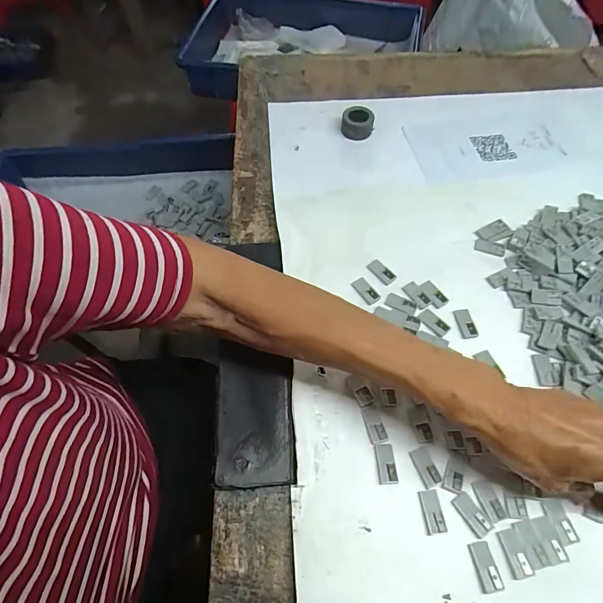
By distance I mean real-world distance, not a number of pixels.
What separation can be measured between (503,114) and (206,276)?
45.8cm

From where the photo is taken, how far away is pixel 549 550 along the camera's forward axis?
263 mm

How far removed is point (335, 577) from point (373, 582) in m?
0.025

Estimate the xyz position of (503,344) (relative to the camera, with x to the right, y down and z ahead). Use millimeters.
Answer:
(177, 37, 337)

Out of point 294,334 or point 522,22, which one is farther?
point 522,22

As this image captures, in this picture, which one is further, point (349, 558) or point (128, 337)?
point (128, 337)

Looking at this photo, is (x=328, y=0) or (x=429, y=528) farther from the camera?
(x=328, y=0)

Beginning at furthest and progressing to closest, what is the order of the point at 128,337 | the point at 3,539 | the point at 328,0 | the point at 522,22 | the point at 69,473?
the point at 328,0, the point at 522,22, the point at 128,337, the point at 69,473, the point at 3,539

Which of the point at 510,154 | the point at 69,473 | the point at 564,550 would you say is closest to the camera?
the point at 69,473

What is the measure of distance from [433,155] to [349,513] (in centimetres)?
39.6

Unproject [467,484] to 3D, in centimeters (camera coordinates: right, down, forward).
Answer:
(12.2, 13.4, 28.3)

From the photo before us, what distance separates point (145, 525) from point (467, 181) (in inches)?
18.45

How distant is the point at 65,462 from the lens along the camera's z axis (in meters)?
0.234

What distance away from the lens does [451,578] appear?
25.5cm

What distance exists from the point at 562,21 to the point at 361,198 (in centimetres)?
70.8

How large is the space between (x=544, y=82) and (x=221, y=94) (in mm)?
576

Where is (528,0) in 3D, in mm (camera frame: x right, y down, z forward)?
(443, -586, 753)

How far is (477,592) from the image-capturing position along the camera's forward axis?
25.2cm

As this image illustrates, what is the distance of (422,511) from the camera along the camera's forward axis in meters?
0.274

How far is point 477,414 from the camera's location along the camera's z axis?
234 millimetres

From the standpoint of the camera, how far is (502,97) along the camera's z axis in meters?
0.513

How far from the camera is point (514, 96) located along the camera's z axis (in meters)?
0.511

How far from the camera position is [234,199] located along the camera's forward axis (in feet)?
1.392
